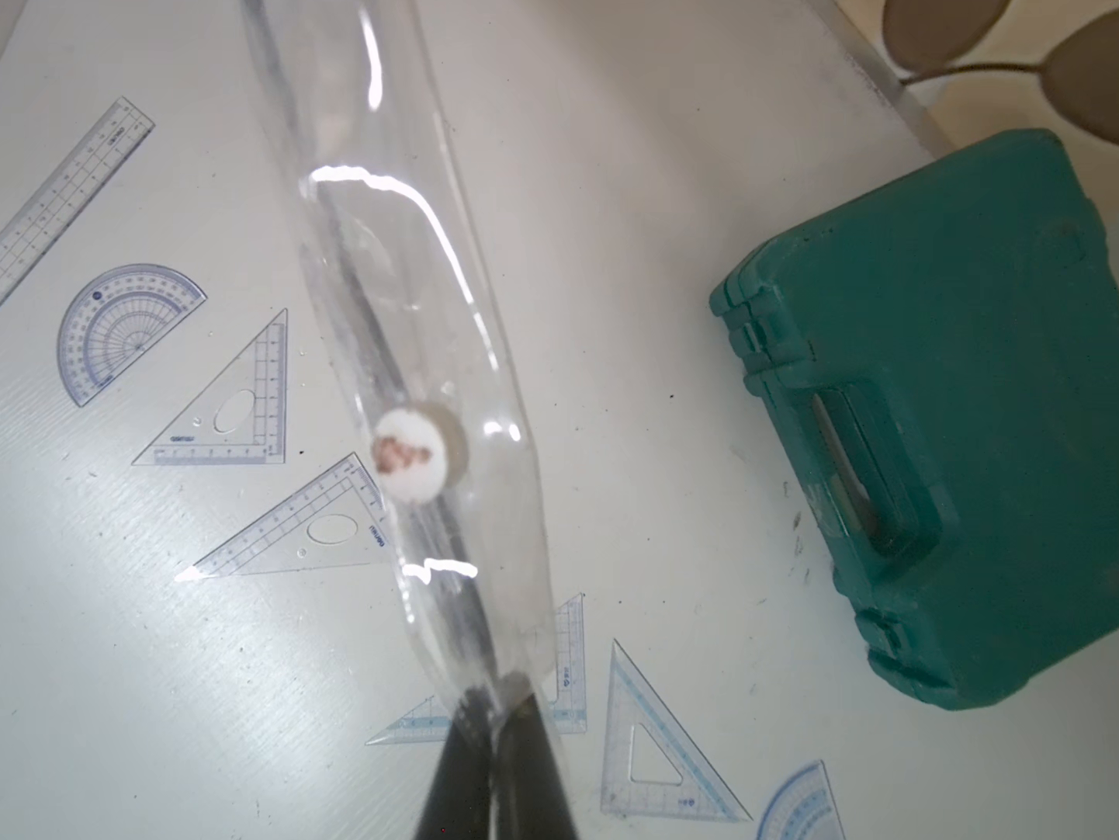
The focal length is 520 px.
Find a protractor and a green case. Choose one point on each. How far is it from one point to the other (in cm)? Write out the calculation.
Protractor: pixel (130, 331), depth: about 30.2 cm
Green case: pixel (984, 400), depth: about 26.4 cm
Difference in the image plane: about 46.0 cm
Depth difference = 30.2 - 26.4 = 3.8 cm
Total distance = sqrt(difference in the image plane^2 + depth difference^2) = sqrt(46.0^2 + 3.8^2) = 46.2 cm
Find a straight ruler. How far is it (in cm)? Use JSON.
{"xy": [39, 218], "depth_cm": 30.4}
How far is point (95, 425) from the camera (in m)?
0.297
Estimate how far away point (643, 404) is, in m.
0.312
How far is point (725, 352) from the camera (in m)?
0.315
